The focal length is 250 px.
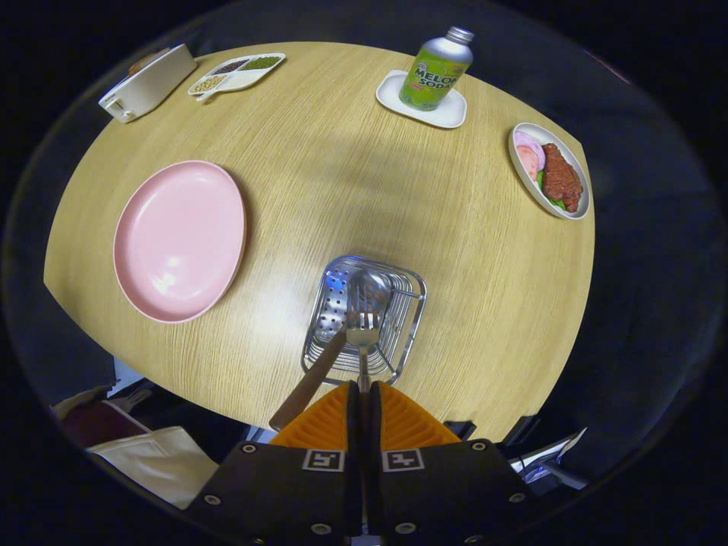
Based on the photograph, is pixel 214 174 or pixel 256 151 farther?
pixel 256 151

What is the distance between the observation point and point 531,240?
0.303 m

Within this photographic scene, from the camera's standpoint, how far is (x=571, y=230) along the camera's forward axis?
1.039 ft

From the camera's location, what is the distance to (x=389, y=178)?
0.280 meters

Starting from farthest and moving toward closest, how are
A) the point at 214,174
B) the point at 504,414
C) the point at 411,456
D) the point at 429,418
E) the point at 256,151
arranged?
the point at 504,414, the point at 256,151, the point at 214,174, the point at 429,418, the point at 411,456

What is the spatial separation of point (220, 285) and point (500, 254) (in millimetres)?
346

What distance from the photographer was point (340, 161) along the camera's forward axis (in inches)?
10.72

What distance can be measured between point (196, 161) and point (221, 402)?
13.36 inches

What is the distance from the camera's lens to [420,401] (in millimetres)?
276

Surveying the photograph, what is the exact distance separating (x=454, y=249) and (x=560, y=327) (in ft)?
0.841

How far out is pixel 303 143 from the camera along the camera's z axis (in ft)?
0.870

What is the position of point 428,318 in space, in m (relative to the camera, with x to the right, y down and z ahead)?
(0.075, 0.061, 0.280)

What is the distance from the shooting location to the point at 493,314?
0.956 ft

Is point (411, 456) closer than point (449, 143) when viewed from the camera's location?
Yes

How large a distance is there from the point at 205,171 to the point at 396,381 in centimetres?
36.9

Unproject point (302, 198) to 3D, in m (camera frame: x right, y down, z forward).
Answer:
(-0.070, -0.098, 0.265)

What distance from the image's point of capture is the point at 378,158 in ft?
0.915

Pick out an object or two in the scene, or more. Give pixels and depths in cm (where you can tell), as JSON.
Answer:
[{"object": "tabletop", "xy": [343, 174], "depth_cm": 27.3}, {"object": "wire cutlery holder", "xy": [331, 306]}, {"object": "white tray", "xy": [448, 115], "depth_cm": 28.5}]
